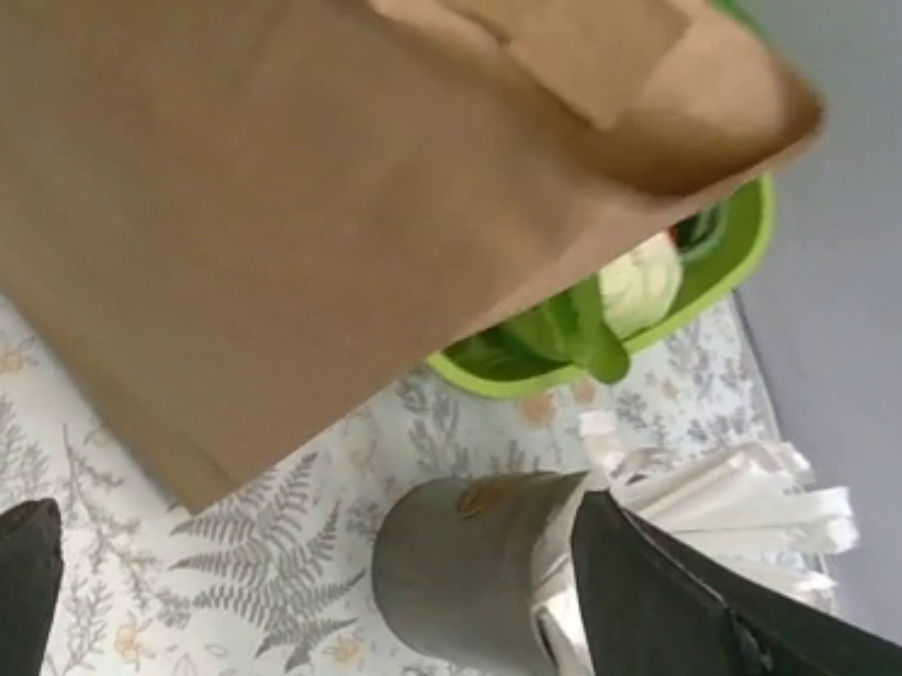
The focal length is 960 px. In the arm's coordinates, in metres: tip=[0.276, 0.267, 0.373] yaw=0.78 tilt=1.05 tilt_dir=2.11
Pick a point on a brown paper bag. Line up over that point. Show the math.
Brown paper bag: pixel (268, 120)
Spot straight below the gripper: (57, 525)
Error right in the image ≈ 0.019 m
Error up in the image ≈ 0.104 m
Image right, in the arm's axes = (cos(yaw), sin(yaw)) = (cos(0.78), sin(0.78)) = (0.711, 0.703)
Image up, in the arm's axes = (-sin(yaw), cos(yaw)) = (-0.703, 0.711)
Move = error right × image right + error up × image up = 0.019 × (0.711, 0.703) + 0.104 × (-0.703, 0.711) = (-0.060, 0.087) m
Goal = tip + move = (0.276, 0.267) + (-0.060, 0.087) = (0.216, 0.354) m
Length of the move = √((-0.060)² + 0.087²) = 0.106 m
Lined up to begin with (within 0.02 m)? 0.106 ≥ 0.02, so no
